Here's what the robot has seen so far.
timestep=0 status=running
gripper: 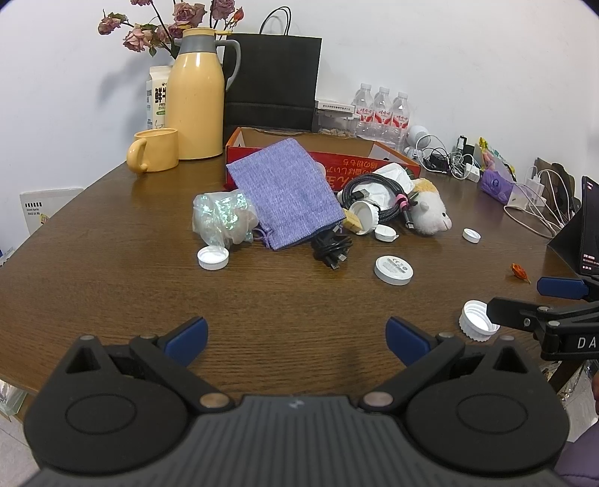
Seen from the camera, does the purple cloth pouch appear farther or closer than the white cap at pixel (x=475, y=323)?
farther
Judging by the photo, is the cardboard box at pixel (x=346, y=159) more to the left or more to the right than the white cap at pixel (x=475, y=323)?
left
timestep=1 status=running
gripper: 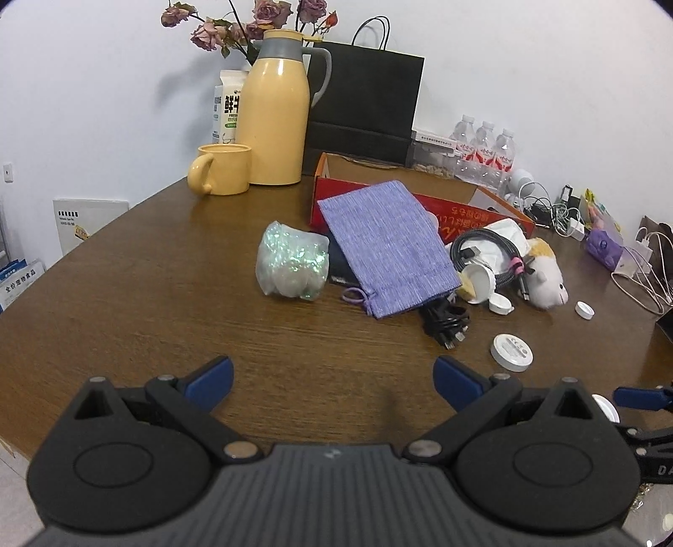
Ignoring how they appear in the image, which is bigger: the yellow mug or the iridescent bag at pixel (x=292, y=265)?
the yellow mug
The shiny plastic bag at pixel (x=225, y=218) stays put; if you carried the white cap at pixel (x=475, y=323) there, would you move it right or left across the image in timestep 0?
left
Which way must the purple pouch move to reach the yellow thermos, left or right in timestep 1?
left
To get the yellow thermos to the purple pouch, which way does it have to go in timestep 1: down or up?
down
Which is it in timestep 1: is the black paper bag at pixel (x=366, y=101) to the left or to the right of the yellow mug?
right
